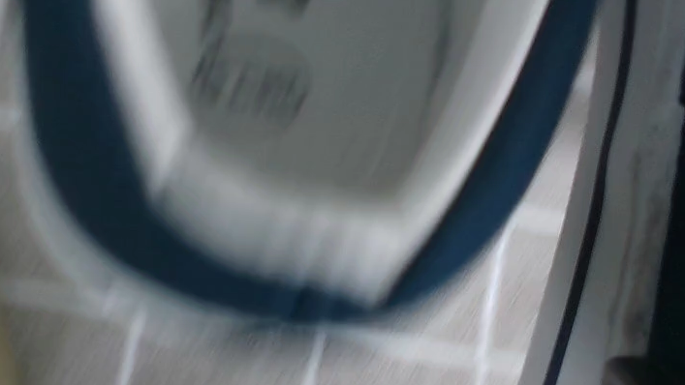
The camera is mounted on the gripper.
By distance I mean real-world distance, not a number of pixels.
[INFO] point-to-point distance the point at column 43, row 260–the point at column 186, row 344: 4.3cm
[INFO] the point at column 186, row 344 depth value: 23.2cm
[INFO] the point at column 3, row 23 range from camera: 22.2cm
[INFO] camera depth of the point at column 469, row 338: 25.3cm
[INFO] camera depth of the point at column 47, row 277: 22.3cm
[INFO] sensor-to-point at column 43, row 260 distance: 22.2cm
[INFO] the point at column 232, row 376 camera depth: 23.5cm
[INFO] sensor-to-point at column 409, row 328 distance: 24.8cm
